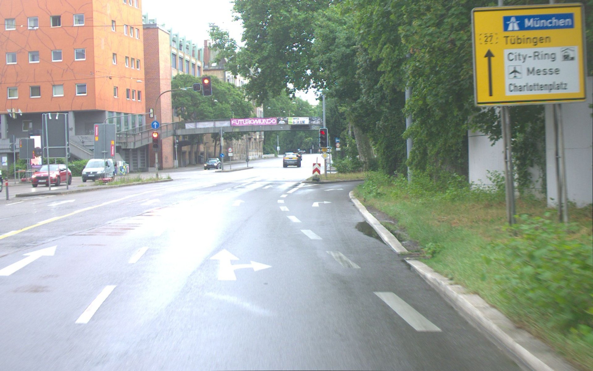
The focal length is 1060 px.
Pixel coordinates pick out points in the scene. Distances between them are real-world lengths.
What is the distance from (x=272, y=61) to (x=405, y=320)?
222 feet

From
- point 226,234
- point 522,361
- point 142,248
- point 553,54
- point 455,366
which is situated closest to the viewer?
point 455,366

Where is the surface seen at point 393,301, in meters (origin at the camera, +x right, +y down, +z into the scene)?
(1.14, 1.36, 12.16)

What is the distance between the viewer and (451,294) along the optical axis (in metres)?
12.8

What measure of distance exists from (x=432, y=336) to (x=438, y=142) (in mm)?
25172

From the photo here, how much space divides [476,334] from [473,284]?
2.75m

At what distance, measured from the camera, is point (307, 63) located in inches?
3046

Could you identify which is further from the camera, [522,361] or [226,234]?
[226,234]

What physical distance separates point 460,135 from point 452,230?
1352cm

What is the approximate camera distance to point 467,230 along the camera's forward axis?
728 inches

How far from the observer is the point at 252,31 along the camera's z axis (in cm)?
7917

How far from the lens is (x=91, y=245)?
18.6 m

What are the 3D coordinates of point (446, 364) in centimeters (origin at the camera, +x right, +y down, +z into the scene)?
(120, 143, 838)

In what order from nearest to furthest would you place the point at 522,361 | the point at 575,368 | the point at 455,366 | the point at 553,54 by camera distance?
the point at 575,368 < the point at 455,366 < the point at 522,361 < the point at 553,54

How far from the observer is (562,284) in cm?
992

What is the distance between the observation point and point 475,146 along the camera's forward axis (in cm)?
3916

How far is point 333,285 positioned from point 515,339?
176 inches

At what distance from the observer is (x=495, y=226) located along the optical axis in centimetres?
1850

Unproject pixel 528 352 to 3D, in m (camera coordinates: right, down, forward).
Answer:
(1.90, 1.38, 8.58)

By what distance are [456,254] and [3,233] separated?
10156 mm

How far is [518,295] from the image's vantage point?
9486mm

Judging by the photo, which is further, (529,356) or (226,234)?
(226,234)

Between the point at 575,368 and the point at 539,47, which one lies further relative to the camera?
the point at 539,47
